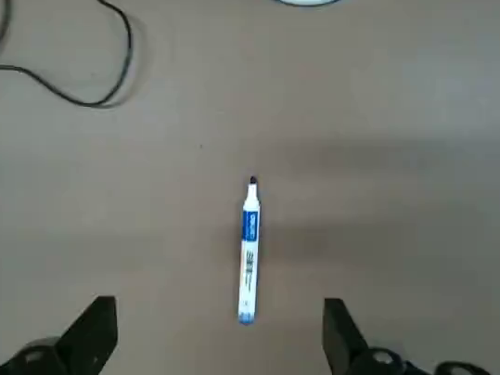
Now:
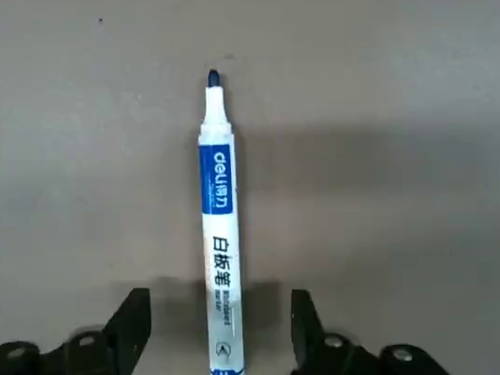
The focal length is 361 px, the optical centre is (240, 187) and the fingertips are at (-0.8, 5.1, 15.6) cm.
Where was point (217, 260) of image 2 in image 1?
[247, 262]
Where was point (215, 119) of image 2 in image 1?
[252, 198]
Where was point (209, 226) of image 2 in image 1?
[244, 246]
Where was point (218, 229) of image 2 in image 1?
[249, 248]
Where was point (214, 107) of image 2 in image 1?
[252, 193]
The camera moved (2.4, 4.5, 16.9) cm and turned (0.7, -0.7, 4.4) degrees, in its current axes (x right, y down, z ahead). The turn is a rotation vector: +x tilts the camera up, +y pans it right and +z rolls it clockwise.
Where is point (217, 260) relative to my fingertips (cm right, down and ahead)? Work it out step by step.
In image 1: (247, 262)
Lens distortion: small
With the camera's turn undone = (247, 262) rotated by (-0.7, 0.7, -4.4) degrees = (257, 266)
Parallax in x = 257 - 217 = 40 px
Pixels from centre = 257 - 240 = 17 px
Depth = (focal length × move right - pixels from centre × move ahead) / parallax = (361 × 2.4 - 17 × 16.9) / 40 = (866.4 - 287.3) / 40 = 579.1 / 40 = 14.5 cm
Right of the camera = (x - centre x) × depth / focal length = (217 - 240) × 14.5 / 361 = -0.9 cm
Down from the camera = (y - centre y) × depth / focal length = (260 - 187) × 14.5 / 361 = 2.9 cm
From the fingertips = (right, down, depth) - fingertips = (-0.9, 2.9, 14.5) - (-0.8, 5.1, 15.6) = (-0.1, -2.2, -1.1) cm
Would closing now pinch that exact spot? no
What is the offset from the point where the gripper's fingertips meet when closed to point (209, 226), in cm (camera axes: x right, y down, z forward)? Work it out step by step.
In image 1: (244, 246)
Lens distortion: small
With the camera's turn undone = (244, 246) rotated by (-0.7, 0.7, -4.4) degrees = (253, 250)
Parallax in x = 253 - 209 = 44 px
Pixels from centre = 253 - 240 = 13 px
Depth = (focal length × move right - pixels from centre × move ahead) / parallax = (361 × 2.4 - 13 × 16.9) / 44 = (866.4 - 219.7) / 44 = 646.7 / 44 = 14.7 cm
Right of the camera = (x - centre x) × depth / focal length = (209 - 240) × 14.7 / 361 = -1.3 cm
Down from the camera = (y - centre y) × depth / focal length = (226 - 187) × 14.7 / 361 = 1.6 cm
From the fingertips = (right, down, depth) - fingertips = (-1.3, 1.6, 14.7) - (-0.8, 5.1, 15.6) = (-0.5, -3.5, -0.9) cm
Would closing now pinch that exact spot? no
